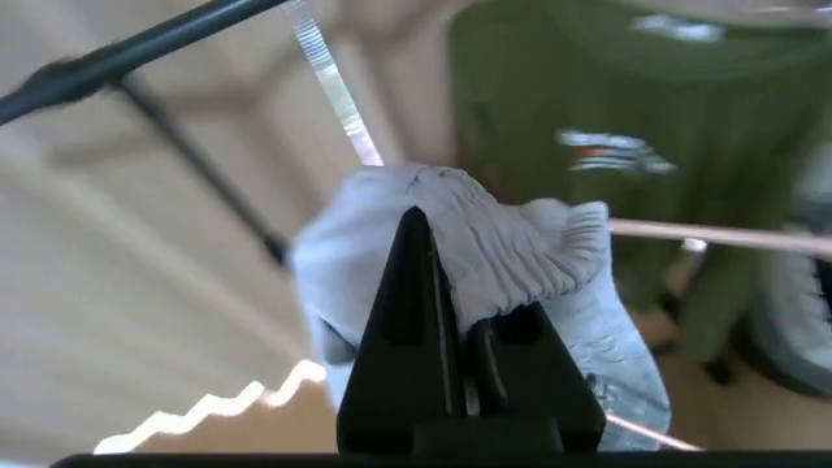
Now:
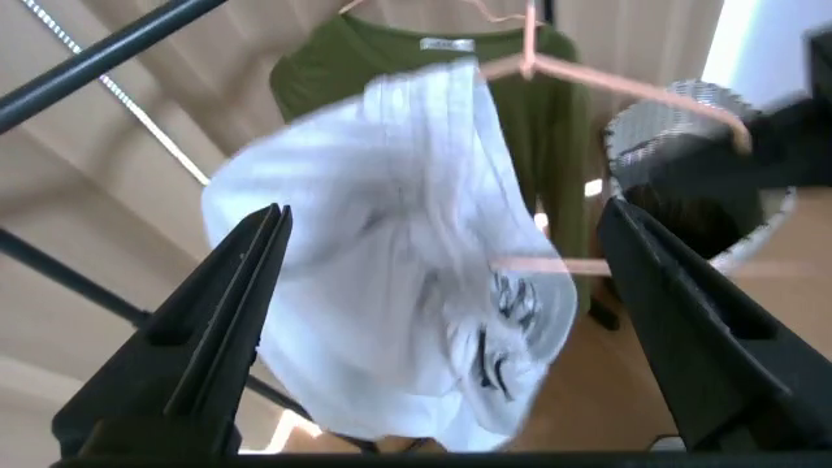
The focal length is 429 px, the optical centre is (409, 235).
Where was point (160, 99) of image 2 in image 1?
[336, 27]
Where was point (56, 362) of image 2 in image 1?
[190, 248]
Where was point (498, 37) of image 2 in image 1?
[751, 31]
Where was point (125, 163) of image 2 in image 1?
[287, 84]
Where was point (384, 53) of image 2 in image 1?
[587, 23]
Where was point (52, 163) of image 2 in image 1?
[226, 70]
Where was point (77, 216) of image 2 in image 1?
[234, 125]
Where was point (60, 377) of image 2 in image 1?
[190, 262]
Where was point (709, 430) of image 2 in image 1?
on the gripper
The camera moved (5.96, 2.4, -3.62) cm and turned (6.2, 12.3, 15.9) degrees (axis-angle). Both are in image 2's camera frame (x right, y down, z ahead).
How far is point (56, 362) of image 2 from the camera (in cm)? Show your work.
In image 1: (190, 248)
Lens distortion: small
Without the rotation = (190, 248) rotated by (-6.2, -12.3, -15.9) degrees = (75, 384)
Parallax in y = 384 − 362 = 22 px
Pixels from centre = 384 − 235 = 149 px
Depth = (focal length × move down − pixels from centre × move ahead) / parallax = (429 × 2.4 − 149 × (-3.62)) / 22 = (1029.6 − (-539.38)) / 22 = 1568.98 / 22 = 71.3 cm
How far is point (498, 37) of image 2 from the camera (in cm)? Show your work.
In image 1: (751, 31)
Lens distortion: small
Without the rotation = (751, 31) rotated by (-6.2, -12.3, -15.9) degrees = (561, 45)
Parallax in x = 561 − 498 = 63 px
Pixels from centre = 561 − 409 = 152 px
Depth = (focal length × move right − pixels from centre × move ahead) / parallax = (429 × 5.96 − 152 × (-3.62)) / 63 = (2556.84 − (-550.24)) / 63 = 3107.08 / 63 = 49.3 cm
